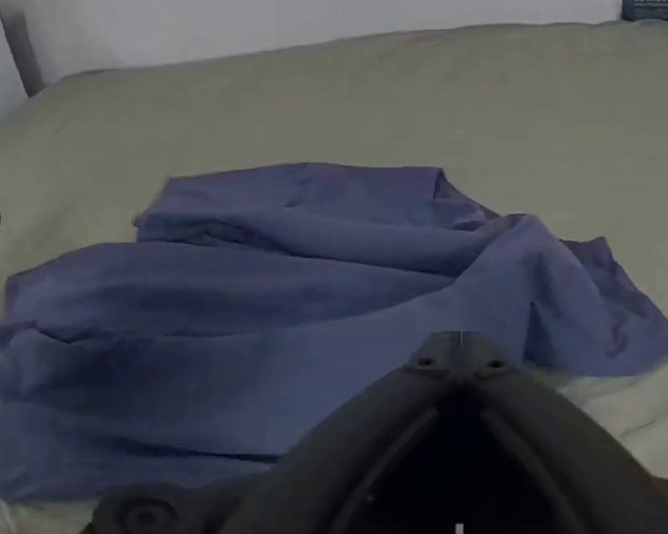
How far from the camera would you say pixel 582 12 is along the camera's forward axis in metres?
0.821

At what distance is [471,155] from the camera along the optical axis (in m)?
0.500

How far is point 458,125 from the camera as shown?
553 millimetres

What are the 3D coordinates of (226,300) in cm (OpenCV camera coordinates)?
(-8.6, 2.9, 36.3)

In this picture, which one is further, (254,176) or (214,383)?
(254,176)

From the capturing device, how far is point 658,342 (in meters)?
0.264

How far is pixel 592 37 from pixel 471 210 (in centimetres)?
60.9

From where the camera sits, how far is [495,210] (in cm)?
42.3

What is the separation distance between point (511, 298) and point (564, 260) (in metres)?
0.043

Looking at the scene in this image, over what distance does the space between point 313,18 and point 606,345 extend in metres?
1.009

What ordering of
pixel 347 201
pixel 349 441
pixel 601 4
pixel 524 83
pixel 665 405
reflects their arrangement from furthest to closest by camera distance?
1. pixel 601 4
2. pixel 524 83
3. pixel 347 201
4. pixel 665 405
5. pixel 349 441

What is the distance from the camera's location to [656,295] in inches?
11.87

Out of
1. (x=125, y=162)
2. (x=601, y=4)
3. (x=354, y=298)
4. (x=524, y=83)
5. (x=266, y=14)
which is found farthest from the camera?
(x=266, y=14)

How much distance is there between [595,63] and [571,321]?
0.583 metres

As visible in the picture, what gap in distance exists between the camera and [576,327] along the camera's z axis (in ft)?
0.877

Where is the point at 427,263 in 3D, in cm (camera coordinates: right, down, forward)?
(7.4, -0.2, 36.0)

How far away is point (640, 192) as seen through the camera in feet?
1.245

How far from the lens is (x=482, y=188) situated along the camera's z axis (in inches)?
17.72

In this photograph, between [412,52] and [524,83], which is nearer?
[524,83]

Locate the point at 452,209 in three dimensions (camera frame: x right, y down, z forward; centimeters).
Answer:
(11.2, -5.4, 41.8)

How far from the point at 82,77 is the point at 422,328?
1.369 metres

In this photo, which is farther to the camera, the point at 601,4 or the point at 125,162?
the point at 601,4

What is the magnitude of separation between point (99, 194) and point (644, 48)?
0.966m
